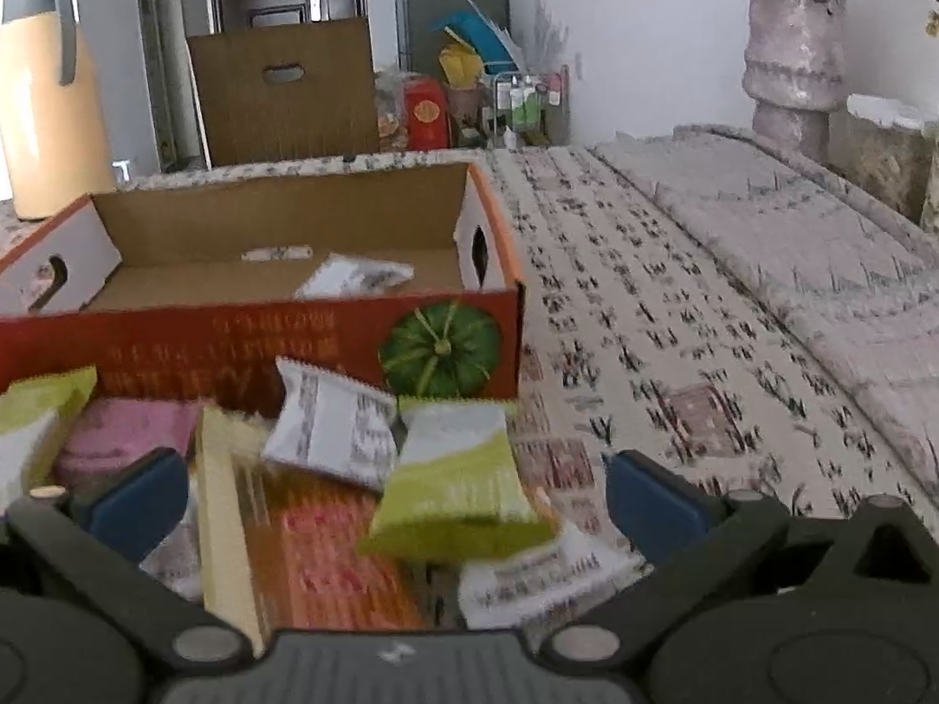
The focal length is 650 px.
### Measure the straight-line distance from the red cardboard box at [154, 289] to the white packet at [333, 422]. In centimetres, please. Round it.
The red cardboard box at [154, 289] and the white packet at [333, 422] are 28 cm apart.

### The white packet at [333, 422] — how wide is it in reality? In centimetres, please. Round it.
A grasp on the white packet at [333, 422] requires a jaw opening of about 5 cm.

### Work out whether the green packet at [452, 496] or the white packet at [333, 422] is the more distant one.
Of the green packet at [452, 496] and the white packet at [333, 422], the one with the larger depth is the white packet.

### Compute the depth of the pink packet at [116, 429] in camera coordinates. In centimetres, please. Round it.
The pink packet at [116, 429] is at a depth of 28 cm.

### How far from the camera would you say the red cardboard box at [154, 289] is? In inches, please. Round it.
The red cardboard box at [154, 289] lies at roughly 19 in from the camera.

